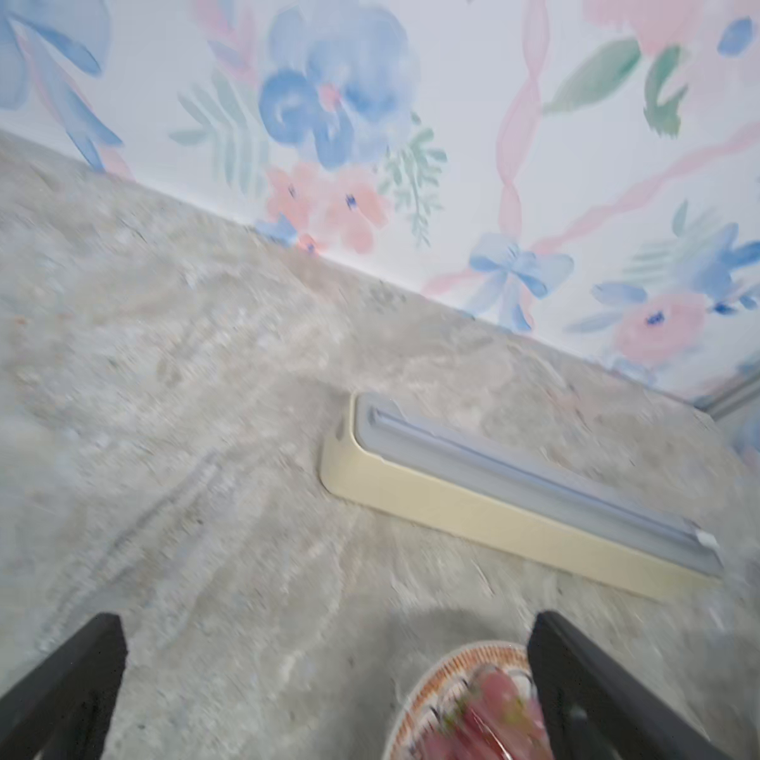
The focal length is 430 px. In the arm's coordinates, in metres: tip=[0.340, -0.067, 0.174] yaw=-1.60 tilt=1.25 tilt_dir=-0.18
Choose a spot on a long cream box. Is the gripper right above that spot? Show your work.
Long cream box: pixel (429, 473)
Going straight down, the gripper lands at: (196, 725)
Offset right in the picture ≈ 0.117 m
Offset up in the picture ≈ 0.126 m
Picture right, in the arm's axes = (cos(yaw), sin(yaw)) = (cos(-1.60), sin(-1.60)) = (-0.029, -1.000)
Picture up, in the arm's axes = (-sin(yaw), cos(yaw)) = (1.000, -0.029)
Move = offset right × picture right + offset up × picture up = 0.117 × (-0.029, -1.000) + 0.126 × (1.000, -0.029) = (0.123, -0.121) m
Target = tip + move = (0.340, -0.067) + (0.123, -0.121) = (0.463, -0.188) m
Distance to move = √(0.123² + (-0.121)²) = 0.173 m
Lined up (within 0.02 m)? 0.173 ≥ 0.02, so no
